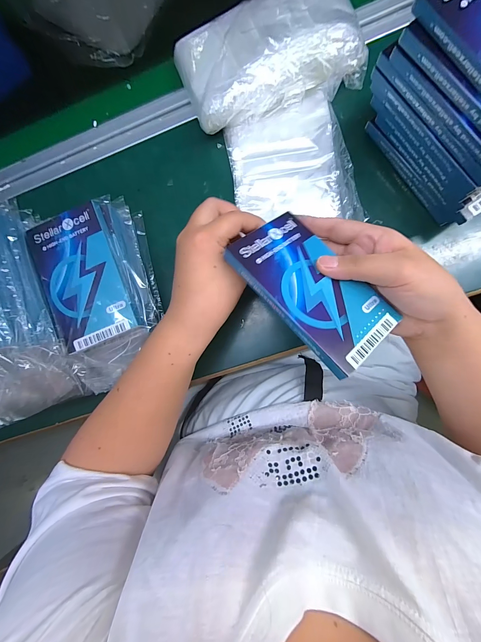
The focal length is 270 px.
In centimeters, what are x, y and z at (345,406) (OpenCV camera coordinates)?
(11.6, 9.3, 30.1)

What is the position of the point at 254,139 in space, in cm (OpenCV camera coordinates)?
(1.5, -19.8, 30.0)

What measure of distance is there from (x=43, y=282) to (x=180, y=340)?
159mm

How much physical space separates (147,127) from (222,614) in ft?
1.493

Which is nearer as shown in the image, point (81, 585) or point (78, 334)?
point (81, 585)

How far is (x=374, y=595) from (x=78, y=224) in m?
0.353

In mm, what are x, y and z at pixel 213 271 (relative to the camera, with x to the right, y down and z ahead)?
(-22, -40, 222)

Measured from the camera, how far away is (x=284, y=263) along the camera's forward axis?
0.220 metres

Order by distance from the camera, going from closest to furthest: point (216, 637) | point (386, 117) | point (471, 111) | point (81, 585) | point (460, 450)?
1. point (216, 637)
2. point (81, 585)
3. point (471, 111)
4. point (460, 450)
5. point (386, 117)

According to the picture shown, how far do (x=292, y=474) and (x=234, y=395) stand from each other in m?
0.176

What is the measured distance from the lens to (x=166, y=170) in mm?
333

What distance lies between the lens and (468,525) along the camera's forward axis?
15.9 centimetres

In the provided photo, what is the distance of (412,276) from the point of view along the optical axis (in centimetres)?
19.5

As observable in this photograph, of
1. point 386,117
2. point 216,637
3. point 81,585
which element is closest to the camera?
point 216,637

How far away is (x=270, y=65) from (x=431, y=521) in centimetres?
39.3

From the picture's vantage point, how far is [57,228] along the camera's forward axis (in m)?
0.270

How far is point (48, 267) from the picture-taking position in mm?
272

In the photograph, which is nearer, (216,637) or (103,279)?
(216,637)

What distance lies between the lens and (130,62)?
1.048 ft

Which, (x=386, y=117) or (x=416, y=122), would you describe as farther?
(x=386, y=117)

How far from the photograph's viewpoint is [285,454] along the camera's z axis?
0.221 meters

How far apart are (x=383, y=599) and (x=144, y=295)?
0.284 meters

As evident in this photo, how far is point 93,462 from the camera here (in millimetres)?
240
